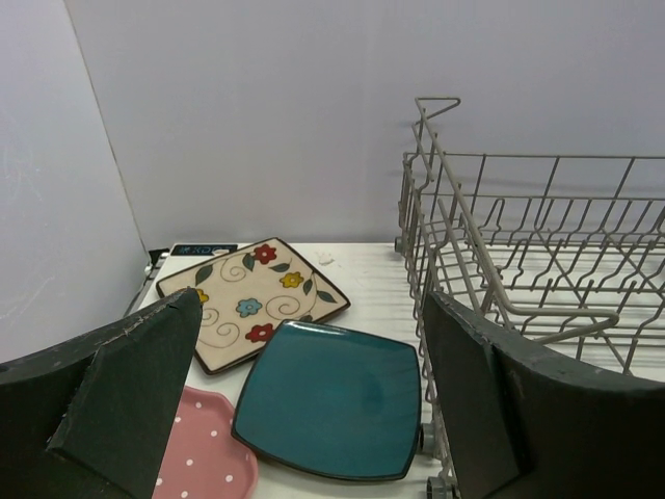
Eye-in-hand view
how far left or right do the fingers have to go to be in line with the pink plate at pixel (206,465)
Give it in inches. Left: 4.2 inches
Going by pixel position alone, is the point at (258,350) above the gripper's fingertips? No
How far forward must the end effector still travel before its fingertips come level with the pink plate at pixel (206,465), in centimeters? 0.6 centimeters
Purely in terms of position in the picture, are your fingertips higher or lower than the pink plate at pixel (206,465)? Higher
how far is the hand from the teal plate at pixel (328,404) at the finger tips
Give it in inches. 12.3 inches
